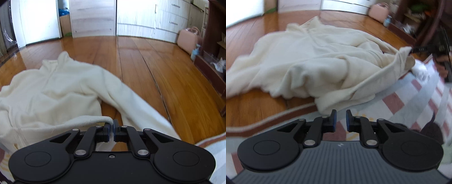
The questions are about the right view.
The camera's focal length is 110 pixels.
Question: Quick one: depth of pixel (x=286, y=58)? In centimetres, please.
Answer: 25.9 centimetres

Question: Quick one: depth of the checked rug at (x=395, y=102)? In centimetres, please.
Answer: 28.3 centimetres

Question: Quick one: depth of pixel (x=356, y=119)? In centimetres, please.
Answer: 10.4 centimetres

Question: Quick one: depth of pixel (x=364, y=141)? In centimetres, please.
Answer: 6.2 centimetres

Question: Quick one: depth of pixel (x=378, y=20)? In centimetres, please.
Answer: 100.8 centimetres

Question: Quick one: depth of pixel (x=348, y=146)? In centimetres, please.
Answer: 5.8 centimetres

